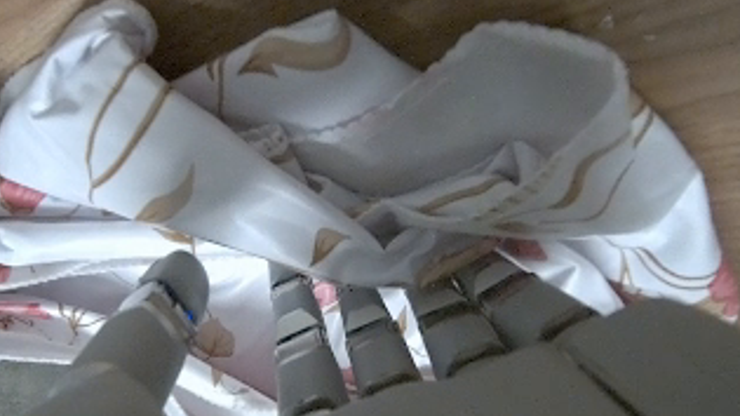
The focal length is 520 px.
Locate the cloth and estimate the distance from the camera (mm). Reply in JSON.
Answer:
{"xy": [348, 168], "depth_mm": 134}

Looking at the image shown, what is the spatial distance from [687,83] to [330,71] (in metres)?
0.077

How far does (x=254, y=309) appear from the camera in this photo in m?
0.186

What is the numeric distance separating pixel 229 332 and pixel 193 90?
93mm

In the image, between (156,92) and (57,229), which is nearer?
(156,92)

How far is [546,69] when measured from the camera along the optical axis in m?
0.115

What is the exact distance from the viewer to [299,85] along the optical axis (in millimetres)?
125

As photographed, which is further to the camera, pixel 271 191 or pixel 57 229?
pixel 57 229

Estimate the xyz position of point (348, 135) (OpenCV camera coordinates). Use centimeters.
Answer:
(-0.6, -1.6, 13.0)

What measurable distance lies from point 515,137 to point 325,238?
0.049 meters

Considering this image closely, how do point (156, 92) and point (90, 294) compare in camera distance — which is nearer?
point (156, 92)

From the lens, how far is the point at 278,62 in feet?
0.403

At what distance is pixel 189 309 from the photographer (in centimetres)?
12.2

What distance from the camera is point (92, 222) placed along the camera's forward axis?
0.521ft

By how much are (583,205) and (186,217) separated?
95 millimetres

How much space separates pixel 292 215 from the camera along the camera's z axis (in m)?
0.124

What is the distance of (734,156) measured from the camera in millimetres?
138

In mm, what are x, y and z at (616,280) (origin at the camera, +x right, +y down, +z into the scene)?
(69, 20, 158)
